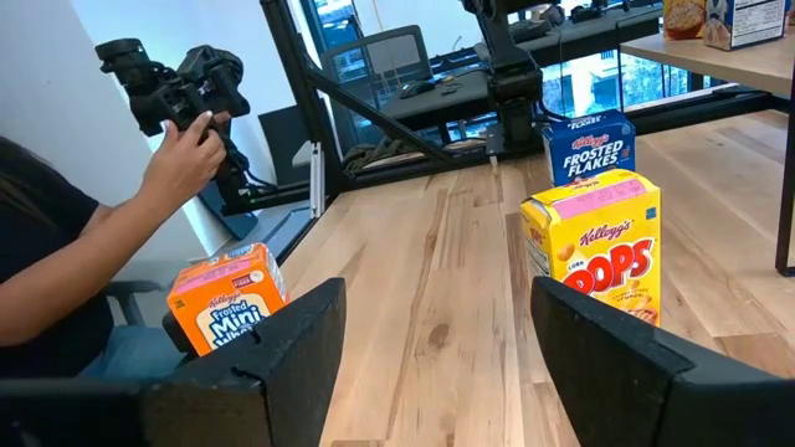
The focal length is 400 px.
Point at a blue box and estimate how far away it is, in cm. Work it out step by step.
Position in the image: (589, 142)
Opposite edges: (547, 155), (633, 137)
Span in the image = sqrt((633 - 547)^2 + (155 - 137)^2) = 88 px
Actual span ≈ 7.7 cm
Distance from the camera = focal length * actual span / span in the image = 400 * 7.7 / 88 = 35.0 cm
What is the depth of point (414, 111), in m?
1.097
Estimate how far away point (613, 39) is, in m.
0.963
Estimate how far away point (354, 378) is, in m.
0.336
